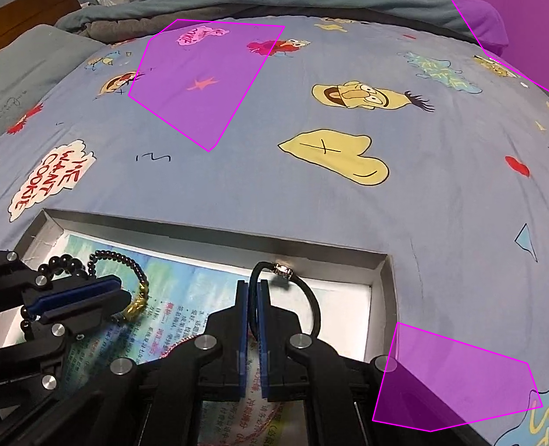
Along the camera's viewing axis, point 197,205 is 20.8 cm out.
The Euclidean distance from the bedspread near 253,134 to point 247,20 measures 71.2 cm.
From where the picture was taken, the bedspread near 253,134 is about 26.4 cm away.
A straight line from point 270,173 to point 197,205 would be 6.5 cm long.
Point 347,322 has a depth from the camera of 14.0 cm.
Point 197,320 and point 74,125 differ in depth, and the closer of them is point 197,320.
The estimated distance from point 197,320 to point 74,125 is 43.6 cm.
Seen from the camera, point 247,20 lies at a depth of 69.1 cm.
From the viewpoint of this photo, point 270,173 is 22.3 cm away.
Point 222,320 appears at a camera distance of 9.3 cm.
